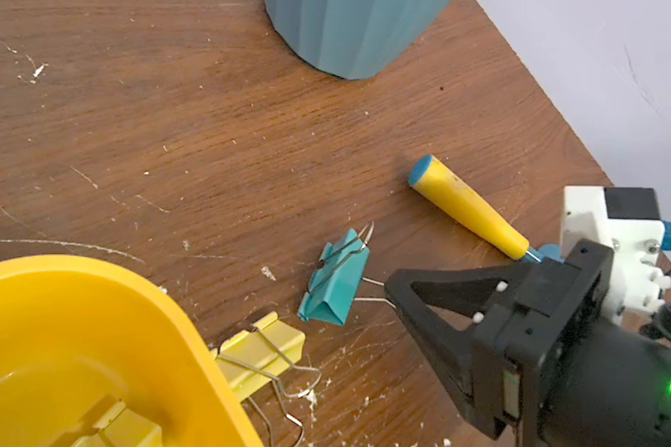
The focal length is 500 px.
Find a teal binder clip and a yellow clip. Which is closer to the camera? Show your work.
Teal binder clip: pixel (333, 276), depth: about 28.8 cm
Yellow clip: pixel (260, 350), depth: about 24.7 cm
Compare the depths: 24.7 < 28.8
Closer to the camera: yellow clip
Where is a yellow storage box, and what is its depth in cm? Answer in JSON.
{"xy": [10, 291], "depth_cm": 16.8}
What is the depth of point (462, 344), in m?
0.225
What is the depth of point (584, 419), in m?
0.195
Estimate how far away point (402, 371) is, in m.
0.295
